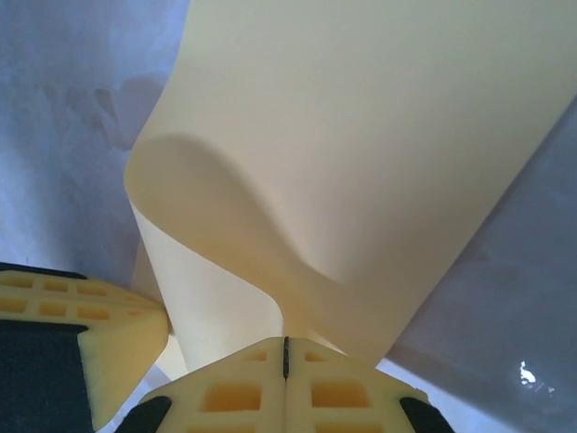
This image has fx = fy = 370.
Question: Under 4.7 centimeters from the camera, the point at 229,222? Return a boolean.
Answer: false

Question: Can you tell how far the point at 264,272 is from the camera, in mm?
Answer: around 109 millimeters

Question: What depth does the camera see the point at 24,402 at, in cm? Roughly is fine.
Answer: around 10 centimeters

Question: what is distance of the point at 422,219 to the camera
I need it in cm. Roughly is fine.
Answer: around 8 centimeters

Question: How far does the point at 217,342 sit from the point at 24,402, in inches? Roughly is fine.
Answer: around 2 inches

